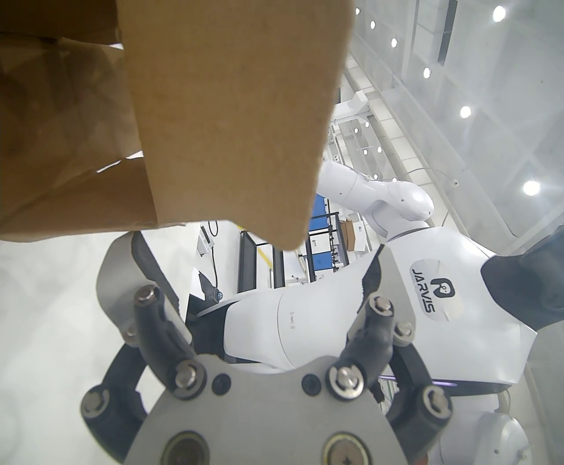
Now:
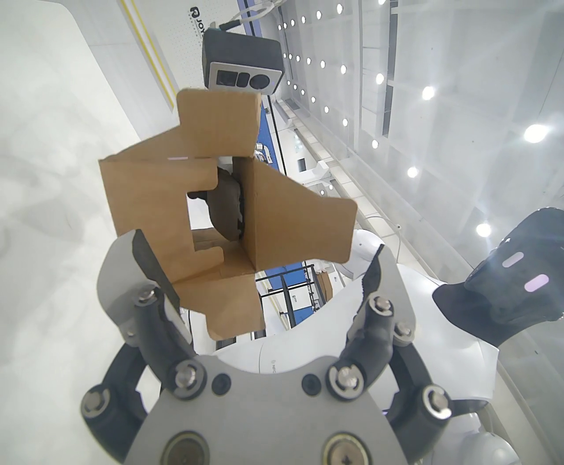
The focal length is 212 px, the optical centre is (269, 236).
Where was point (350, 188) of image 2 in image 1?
[389, 127]
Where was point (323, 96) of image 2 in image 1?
[370, 8]
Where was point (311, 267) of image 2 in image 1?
[335, 214]
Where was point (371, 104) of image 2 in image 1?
[428, 20]
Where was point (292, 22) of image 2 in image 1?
out of view
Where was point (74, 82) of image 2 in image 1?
out of view
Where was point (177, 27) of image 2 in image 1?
out of view
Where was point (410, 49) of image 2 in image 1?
out of view
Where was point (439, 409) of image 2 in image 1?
on the gripper
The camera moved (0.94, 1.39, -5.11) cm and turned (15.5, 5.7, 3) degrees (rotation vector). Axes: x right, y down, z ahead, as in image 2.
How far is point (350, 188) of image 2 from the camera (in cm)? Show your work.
Match in image 1: (389, 127)
Lens distortion: small
Without the rotation = (389, 127) rotated by (-15.5, -5.7, -3) degrees = (349, 191)
Disparity in y = 191 - 188 = 3 px, too small to triangulate
Depth by eye ≈ 600.4 cm
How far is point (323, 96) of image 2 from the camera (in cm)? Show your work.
Match in image 1: (370, 8)
Lens distortion: too large to triangulate
Depth by eye ≈ 617.8 cm
